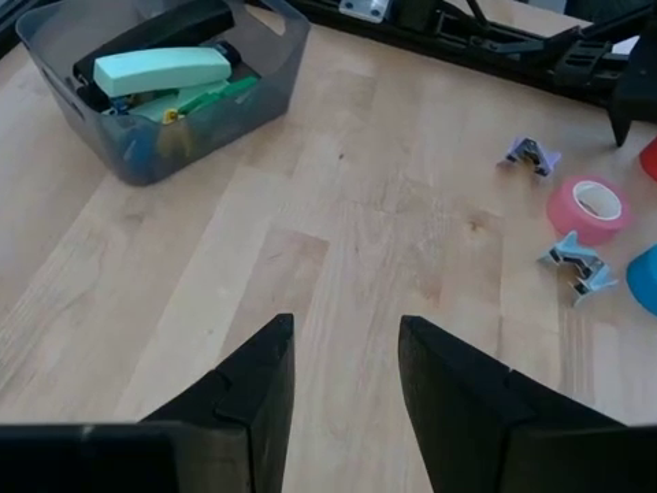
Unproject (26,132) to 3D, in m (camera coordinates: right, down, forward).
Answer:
(-0.254, -0.096, 0.357)

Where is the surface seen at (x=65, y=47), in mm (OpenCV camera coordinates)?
(-214, -161, 346)

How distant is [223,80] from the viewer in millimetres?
397

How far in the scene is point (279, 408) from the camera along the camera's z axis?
8.0cm

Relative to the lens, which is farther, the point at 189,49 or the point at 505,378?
the point at 189,49

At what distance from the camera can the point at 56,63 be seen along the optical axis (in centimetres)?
34.3

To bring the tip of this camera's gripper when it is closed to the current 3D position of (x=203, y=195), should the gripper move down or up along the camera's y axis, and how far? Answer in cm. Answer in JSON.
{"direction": "up", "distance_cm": 6.2}

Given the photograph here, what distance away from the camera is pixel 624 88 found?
386 millimetres

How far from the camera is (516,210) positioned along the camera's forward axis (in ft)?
1.320

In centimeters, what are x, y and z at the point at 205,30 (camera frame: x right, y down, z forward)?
(-11.0, -19.2, 38.9)

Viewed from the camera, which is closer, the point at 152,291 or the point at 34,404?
the point at 34,404

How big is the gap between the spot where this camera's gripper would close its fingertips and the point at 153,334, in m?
0.218

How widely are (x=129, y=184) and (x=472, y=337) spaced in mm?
288

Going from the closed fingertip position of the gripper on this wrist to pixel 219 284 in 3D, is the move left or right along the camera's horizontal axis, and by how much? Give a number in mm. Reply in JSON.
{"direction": "left", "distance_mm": 82}

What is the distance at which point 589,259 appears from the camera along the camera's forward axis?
36.2 cm

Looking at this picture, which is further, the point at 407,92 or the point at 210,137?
the point at 407,92

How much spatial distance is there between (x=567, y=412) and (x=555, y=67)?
1.706ft

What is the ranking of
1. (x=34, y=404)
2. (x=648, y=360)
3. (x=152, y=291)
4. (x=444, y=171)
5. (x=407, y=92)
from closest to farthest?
(x=34, y=404) < (x=152, y=291) < (x=648, y=360) < (x=444, y=171) < (x=407, y=92)

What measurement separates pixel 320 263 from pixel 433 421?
0.255 m

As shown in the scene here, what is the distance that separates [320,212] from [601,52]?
0.329 meters

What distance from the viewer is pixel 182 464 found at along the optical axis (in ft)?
0.118

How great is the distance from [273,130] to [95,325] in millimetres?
225

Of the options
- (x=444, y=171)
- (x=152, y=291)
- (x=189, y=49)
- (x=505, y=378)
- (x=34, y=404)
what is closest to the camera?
(x=505, y=378)

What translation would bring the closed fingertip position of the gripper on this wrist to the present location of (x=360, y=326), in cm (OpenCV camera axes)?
(1.8, 3.7, 20.7)

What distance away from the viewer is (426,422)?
8.9 cm

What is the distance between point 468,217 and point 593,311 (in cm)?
12.0

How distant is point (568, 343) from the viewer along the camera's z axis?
338 mm
